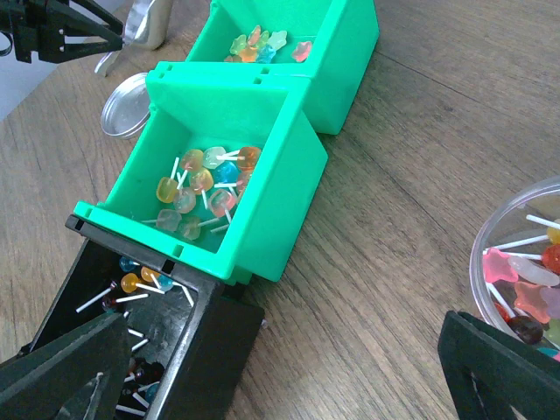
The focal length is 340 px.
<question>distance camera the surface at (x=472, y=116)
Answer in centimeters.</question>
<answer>It's about 22.8 centimeters away.</answer>
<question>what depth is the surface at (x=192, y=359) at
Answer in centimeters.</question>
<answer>About 16.2 centimeters.</answer>
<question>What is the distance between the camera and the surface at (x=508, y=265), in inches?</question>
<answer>The camera is 7.0 inches from the surface at (x=508, y=265).</answer>
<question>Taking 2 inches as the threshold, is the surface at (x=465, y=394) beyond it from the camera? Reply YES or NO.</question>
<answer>YES</answer>
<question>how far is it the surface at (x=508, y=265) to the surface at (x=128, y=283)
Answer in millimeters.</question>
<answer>Roughly 269 millimeters in a straight line.</answer>
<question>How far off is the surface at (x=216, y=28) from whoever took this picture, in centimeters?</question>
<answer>It's about 32.8 centimeters away.</answer>
